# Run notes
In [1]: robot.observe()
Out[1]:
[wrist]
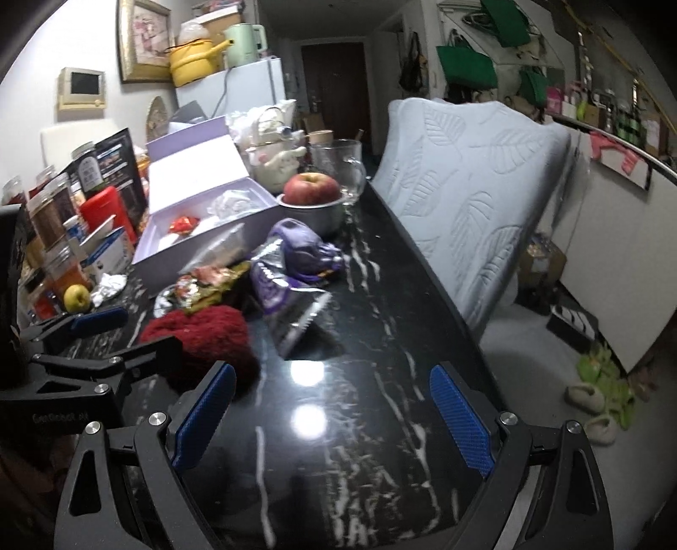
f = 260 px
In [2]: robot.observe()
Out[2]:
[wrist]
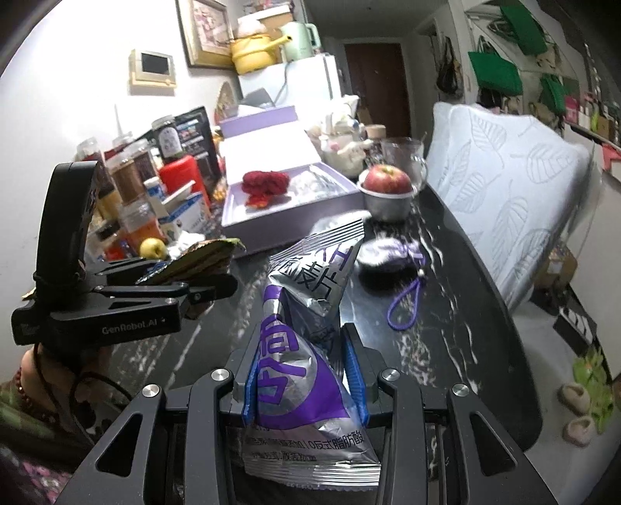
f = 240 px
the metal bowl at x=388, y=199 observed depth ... 32.6 cm.
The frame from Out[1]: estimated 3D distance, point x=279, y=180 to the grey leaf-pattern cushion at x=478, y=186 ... 38.6 cm.
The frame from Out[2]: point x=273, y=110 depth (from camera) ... 58.8 cm.
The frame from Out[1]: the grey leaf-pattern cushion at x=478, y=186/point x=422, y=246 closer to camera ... The grey leaf-pattern cushion at x=478, y=186.
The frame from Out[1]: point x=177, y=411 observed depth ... 7.2 cm.
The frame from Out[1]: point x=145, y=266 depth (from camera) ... 27.9 cm.
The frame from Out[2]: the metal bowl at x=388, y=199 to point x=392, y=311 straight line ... 17.3 cm.
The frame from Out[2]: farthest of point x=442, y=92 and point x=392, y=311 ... Point x=442, y=92.
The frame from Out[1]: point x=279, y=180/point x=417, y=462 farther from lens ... Point x=279, y=180.
